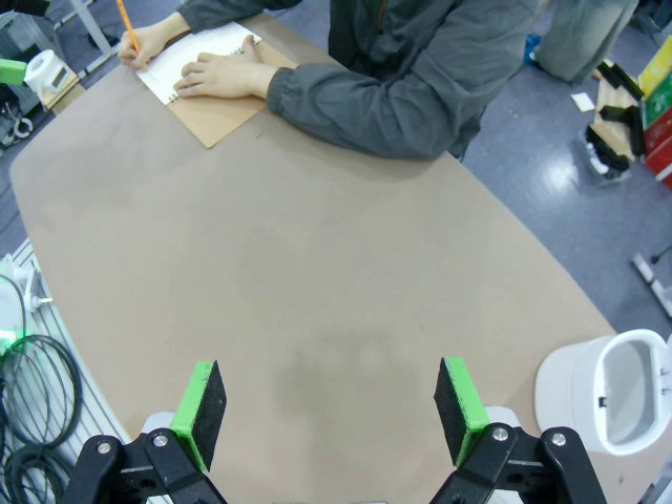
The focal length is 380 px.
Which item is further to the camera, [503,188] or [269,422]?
[503,188]

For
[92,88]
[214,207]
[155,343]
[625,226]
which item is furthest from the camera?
[625,226]

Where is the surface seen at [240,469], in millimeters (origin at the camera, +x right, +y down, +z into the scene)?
(-116, 252, 407)

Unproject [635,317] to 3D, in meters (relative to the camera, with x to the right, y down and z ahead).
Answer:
(1.333, 0.245, 1.312)

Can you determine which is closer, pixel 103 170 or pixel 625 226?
pixel 103 170

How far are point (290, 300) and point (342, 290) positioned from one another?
0.066 meters

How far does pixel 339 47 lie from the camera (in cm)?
68.4

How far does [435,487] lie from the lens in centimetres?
39.6

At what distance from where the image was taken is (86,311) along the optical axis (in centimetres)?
46.3

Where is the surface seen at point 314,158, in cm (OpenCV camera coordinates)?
(-3.1, -14.7, 52.3)

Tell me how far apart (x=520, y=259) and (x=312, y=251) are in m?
0.279

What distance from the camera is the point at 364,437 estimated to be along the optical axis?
16.44 inches

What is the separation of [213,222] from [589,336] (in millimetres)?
545

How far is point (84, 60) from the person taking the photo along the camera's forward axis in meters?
1.745

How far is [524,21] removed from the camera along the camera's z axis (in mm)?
373

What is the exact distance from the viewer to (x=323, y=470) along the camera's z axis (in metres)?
0.406

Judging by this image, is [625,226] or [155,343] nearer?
[155,343]

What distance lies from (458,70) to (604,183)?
1.521 meters

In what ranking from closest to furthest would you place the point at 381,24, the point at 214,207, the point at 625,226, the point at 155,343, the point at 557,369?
1. the point at 557,369
2. the point at 155,343
3. the point at 214,207
4. the point at 381,24
5. the point at 625,226

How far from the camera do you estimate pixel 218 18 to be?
584mm

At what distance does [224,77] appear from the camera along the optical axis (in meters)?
0.527

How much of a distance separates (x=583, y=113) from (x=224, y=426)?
2108 mm

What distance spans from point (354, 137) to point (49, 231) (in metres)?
0.508
